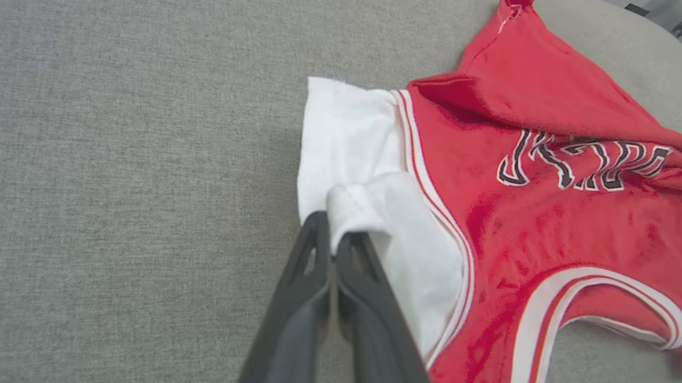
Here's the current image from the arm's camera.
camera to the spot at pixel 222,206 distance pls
The depth is 18.7 cm.
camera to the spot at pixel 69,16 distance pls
The depth is 19.7 cm.
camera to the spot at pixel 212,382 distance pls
The depth is 16.0 cm.
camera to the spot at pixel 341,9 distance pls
The depth is 28.2 cm.
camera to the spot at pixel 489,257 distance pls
The depth is 22.8 cm.
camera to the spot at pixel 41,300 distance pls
The depth is 14.5 cm.
